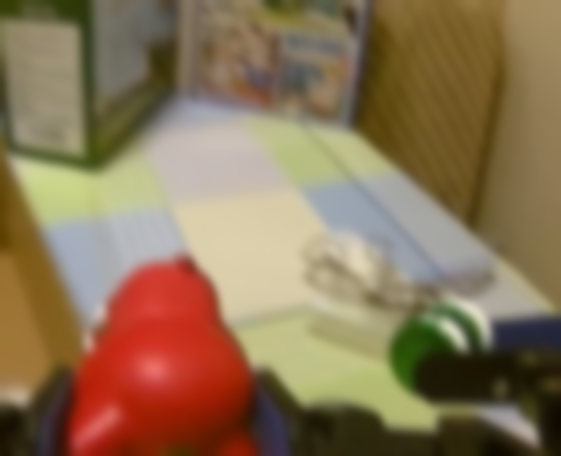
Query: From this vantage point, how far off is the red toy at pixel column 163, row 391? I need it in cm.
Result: 12.1
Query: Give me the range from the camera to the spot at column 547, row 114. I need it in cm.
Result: 102.3
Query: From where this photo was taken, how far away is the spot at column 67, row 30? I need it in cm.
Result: 53.5
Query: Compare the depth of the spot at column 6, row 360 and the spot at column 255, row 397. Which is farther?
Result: spot at column 6, row 360
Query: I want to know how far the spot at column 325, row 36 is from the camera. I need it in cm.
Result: 72.7
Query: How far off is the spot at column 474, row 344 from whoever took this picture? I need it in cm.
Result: 20.5
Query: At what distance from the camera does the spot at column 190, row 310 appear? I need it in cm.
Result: 14.8
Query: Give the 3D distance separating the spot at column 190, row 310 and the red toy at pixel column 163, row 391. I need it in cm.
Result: 3.1
